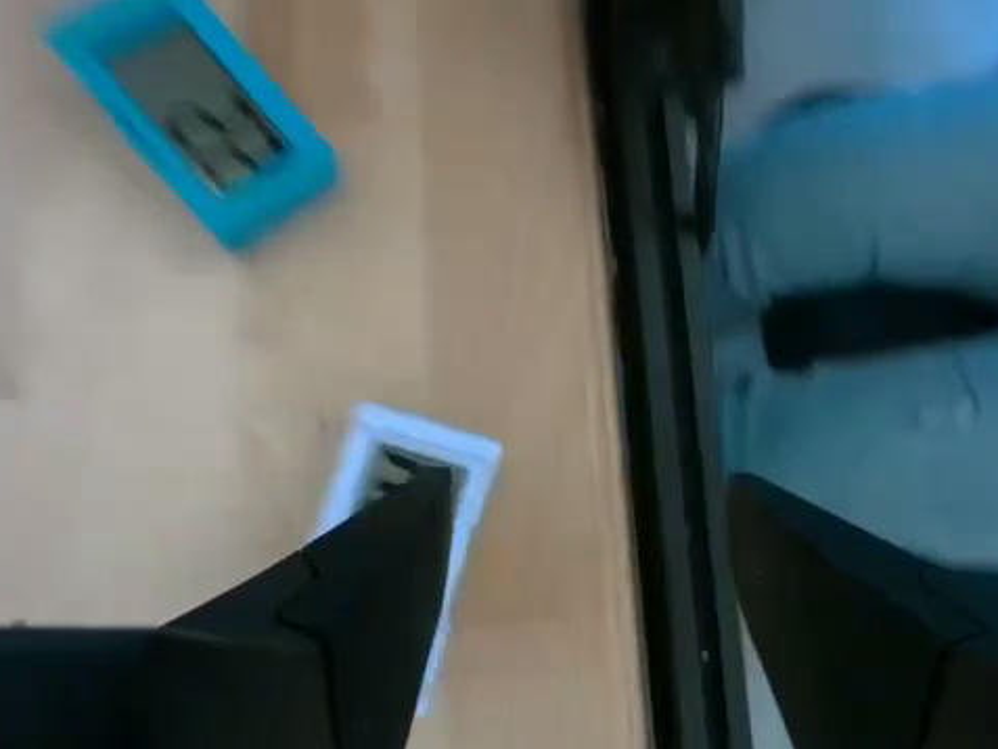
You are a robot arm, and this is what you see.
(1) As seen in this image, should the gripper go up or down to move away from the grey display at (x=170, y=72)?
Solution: Down
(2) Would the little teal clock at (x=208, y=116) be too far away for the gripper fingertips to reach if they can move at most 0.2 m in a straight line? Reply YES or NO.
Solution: NO
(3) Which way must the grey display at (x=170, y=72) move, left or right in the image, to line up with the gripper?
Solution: Right
